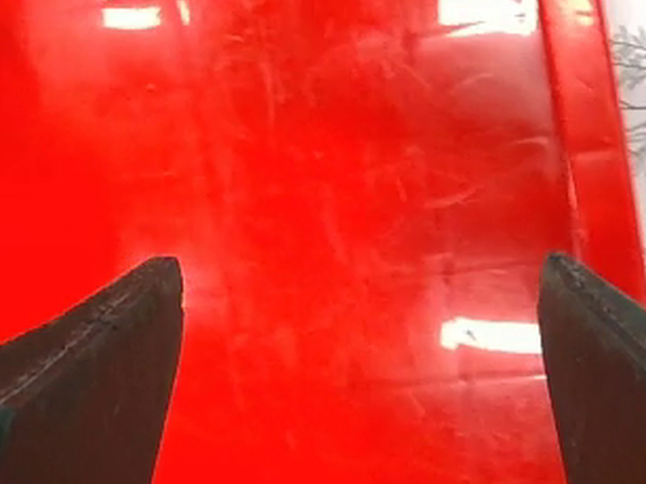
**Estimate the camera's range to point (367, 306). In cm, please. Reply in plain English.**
The estimated depth of point (367, 306) from the camera is 29.2 centimeters.

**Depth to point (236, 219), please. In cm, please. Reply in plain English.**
From the viewpoint of this photo, point (236, 219) is 30.5 centimeters away.

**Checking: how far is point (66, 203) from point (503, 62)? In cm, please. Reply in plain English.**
The Euclidean distance from point (66, 203) to point (503, 62) measures 18.0 centimeters.

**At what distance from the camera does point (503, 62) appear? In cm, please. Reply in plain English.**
The depth of point (503, 62) is 25.8 centimeters.

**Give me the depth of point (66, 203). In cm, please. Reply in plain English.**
From the viewpoint of this photo, point (66, 203) is 33.2 centimeters away.

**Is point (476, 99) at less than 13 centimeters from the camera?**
nope

